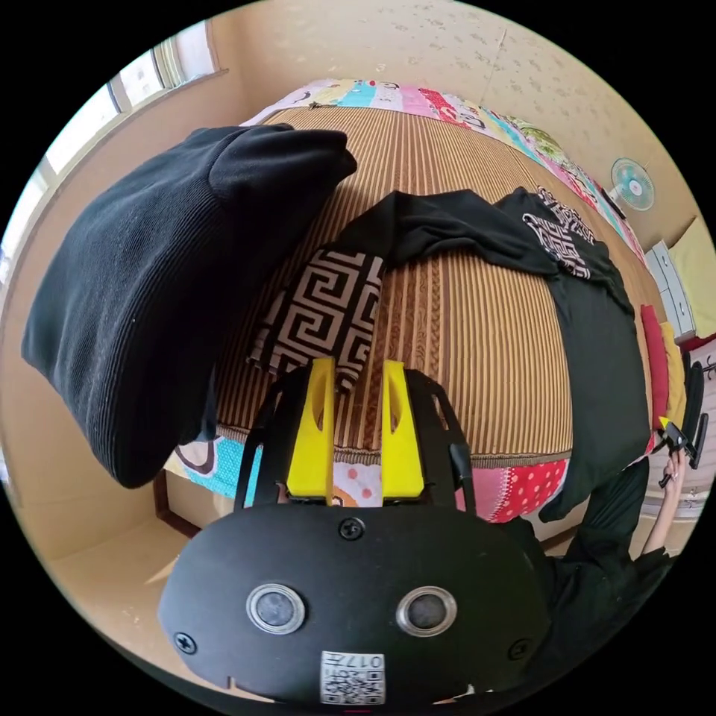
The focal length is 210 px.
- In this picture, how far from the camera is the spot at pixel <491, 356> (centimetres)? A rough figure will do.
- About 22 cm.
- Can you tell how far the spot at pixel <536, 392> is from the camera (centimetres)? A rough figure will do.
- I'd say 21 cm.
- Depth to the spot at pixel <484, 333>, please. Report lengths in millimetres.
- Its depth is about 222 mm.
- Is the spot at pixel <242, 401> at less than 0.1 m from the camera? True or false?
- false
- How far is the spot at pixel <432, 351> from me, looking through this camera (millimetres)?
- Estimated at 215 mm.
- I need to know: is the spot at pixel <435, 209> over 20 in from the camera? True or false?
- false
